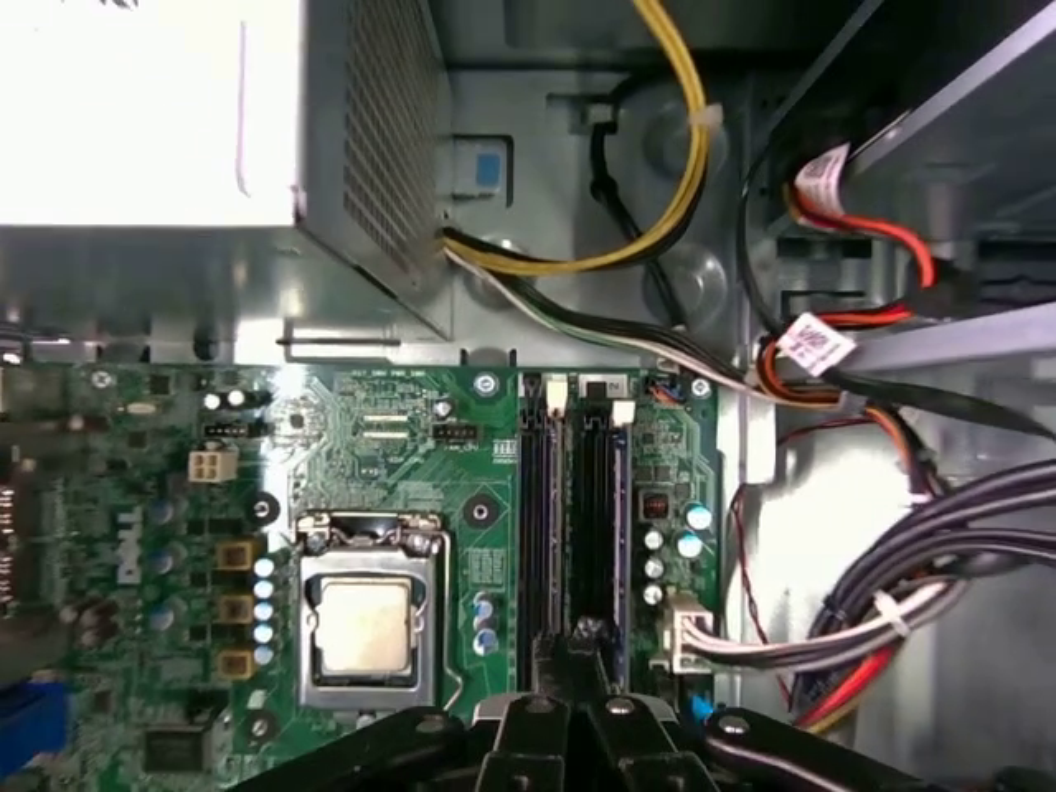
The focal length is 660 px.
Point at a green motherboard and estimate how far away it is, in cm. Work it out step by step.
Pixel: (203, 482)
Opposite edges: (35, 579), (716, 566)
Size in the image = √((716 − 35)² + (579 − 566)²) = 681 px
Actual size ≈ 23.4 cm
Distance from the camera = focal length × actual size / size in the image = 660 × 23.4 / 681 = 22.7 cm
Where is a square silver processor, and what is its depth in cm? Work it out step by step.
Pixel: (365, 614)
Opposite edges: (363, 578), (363, 675)
Size in the image = 675 − 578 = 97 px
Actual size ≈ 3.3 cm
Distance from the camera = focal length × actual size / size in the image = 660 × 3.3 / 97 = 22.5 cm
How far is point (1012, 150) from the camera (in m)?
0.149
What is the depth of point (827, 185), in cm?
16.3
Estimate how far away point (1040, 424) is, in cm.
15.4
